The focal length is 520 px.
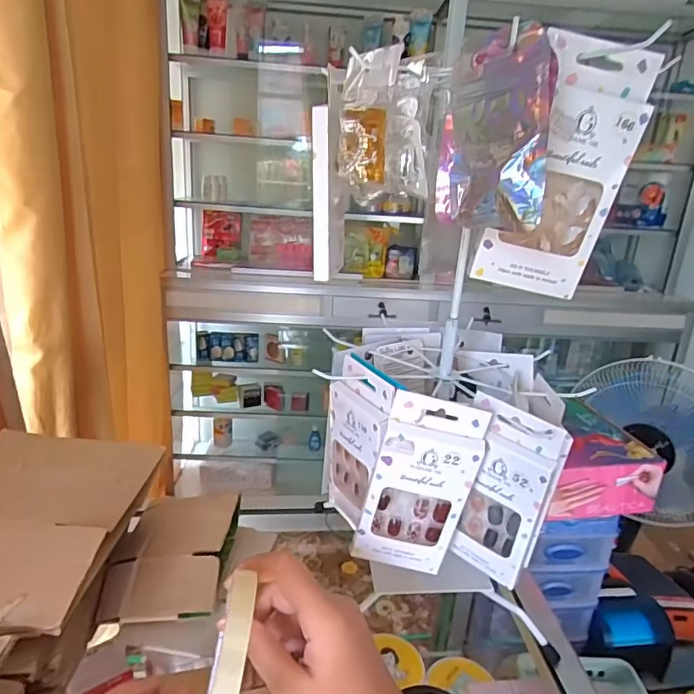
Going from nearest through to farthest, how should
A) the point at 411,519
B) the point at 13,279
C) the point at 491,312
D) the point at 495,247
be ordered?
1. the point at 495,247
2. the point at 411,519
3. the point at 13,279
4. the point at 491,312

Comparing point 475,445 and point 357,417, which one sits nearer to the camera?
point 475,445

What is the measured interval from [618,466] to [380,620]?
1404 millimetres

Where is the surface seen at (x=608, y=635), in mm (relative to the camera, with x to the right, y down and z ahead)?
(331, 365, 654)

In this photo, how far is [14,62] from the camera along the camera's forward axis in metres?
0.88

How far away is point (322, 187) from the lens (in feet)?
1.19

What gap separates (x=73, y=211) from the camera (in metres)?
1.07

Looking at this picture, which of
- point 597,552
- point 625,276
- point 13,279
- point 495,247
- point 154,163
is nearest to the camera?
point 495,247

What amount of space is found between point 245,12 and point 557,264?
1.74 meters

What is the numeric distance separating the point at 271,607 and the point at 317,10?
1979mm

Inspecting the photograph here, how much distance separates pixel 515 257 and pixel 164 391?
1569 mm

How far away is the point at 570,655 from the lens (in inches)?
17.01

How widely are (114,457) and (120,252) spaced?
38.95 inches

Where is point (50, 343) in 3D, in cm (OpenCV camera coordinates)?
(-60.8, -0.7, 106.0)

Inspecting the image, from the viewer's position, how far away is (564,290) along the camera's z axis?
33.5 cm

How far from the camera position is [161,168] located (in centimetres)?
169.5

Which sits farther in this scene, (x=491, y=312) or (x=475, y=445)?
(x=491, y=312)

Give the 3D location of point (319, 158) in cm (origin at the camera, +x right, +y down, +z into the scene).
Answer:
(-1.9, -13.0, 35.5)

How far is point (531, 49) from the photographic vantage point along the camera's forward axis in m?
0.25

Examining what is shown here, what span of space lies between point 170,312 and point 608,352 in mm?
1773

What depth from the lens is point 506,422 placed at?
14.44 inches

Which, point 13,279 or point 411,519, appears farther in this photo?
point 13,279

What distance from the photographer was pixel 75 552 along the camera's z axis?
14.67 inches
